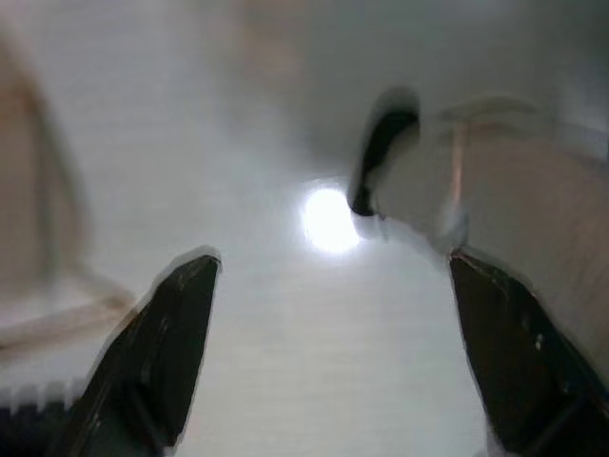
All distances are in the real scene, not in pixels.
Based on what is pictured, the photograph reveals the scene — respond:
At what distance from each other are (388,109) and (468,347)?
50.5 cm

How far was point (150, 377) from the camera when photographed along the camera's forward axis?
0.222 feet

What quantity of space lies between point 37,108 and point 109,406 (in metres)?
0.687

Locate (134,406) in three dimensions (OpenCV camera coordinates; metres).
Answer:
(-0.031, 0.031, 0.068)

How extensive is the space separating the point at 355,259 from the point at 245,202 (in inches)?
7.84

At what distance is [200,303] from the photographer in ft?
0.313

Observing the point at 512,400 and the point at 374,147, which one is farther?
the point at 374,147

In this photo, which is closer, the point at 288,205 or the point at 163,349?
the point at 163,349

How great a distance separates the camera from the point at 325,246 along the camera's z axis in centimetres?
63.3

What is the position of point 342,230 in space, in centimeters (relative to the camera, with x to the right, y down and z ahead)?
(5.4, 0.5, 62.4)

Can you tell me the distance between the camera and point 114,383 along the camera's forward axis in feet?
0.215

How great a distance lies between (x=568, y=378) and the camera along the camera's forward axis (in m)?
0.066

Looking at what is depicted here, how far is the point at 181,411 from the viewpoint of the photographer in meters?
0.082

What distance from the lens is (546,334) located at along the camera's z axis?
0.073m

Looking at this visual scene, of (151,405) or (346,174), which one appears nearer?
(151,405)

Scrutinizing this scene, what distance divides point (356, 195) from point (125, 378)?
1.827ft

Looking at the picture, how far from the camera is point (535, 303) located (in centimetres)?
7.9
